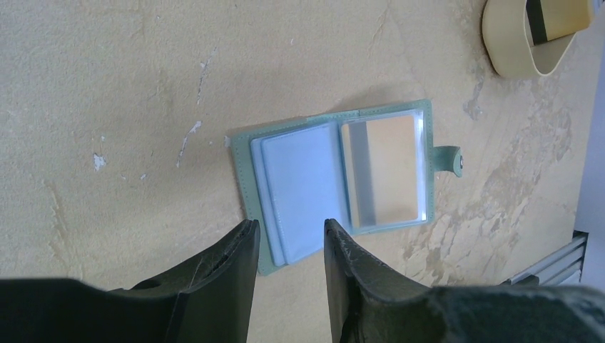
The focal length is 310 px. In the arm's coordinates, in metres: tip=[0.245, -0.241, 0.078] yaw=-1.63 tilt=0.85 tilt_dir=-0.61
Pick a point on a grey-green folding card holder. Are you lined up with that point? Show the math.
Grey-green folding card holder: pixel (441, 157)
Where the gripper would land if lowered straight down: (243, 199)
Gap right in the image: about 0.154 m
Gap up in the image: about 0.025 m
Image right, in the arm's axes = (cos(yaw), sin(yaw)) = (cos(-1.63), sin(-1.63)) = (-0.059, -0.998)
Image up, in the arm's axes = (-sin(yaw), cos(yaw)) = (0.998, -0.059)
Move = gap right * image right + gap up * image up = 0.154 * (-0.059, -0.998) + 0.025 * (0.998, -0.059) = (0.016, -0.155) m
New position = tip + move = (0.245, -0.241) + (0.016, -0.155) = (0.261, -0.396) m
Distance to move = sqrt(0.016^2 + (-0.155)^2) = 0.156 m
Lined up (within 0.02 m)? 0.156 >= 0.02, so no
